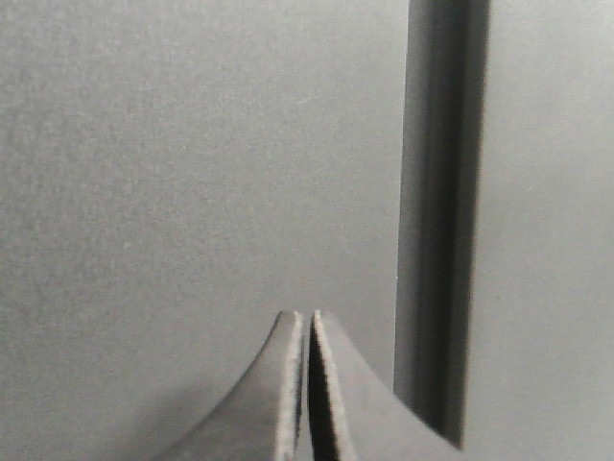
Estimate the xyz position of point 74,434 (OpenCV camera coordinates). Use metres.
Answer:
(-0.070, 0.067, 0.143)

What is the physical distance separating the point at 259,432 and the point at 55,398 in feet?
0.328

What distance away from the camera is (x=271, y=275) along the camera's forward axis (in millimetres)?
186

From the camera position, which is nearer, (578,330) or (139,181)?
(139,181)

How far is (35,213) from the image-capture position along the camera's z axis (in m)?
0.127

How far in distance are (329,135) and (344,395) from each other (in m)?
0.133

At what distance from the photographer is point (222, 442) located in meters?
0.063

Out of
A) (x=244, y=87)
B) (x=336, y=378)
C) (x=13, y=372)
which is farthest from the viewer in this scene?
(x=244, y=87)

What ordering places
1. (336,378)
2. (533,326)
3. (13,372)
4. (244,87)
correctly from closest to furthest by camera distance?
1. (336,378)
2. (13,372)
3. (244,87)
4. (533,326)

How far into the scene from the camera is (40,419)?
0.136 metres

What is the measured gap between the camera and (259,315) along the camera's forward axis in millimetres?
184

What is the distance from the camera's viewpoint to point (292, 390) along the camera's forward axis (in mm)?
79

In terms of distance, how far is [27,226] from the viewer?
0.413 ft

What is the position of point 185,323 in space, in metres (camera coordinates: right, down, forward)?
(-0.042, 0.038, 0.162)

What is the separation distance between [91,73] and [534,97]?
0.244 m

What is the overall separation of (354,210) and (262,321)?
64 millimetres

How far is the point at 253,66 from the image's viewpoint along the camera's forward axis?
0.168m

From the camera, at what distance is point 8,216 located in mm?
123

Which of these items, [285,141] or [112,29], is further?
[285,141]

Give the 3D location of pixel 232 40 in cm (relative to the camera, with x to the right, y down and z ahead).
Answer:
(-2.5, -5.8, 16.1)

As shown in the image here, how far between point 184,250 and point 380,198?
103mm

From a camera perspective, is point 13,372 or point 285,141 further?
point 285,141

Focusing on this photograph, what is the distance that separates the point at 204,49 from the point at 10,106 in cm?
6.0
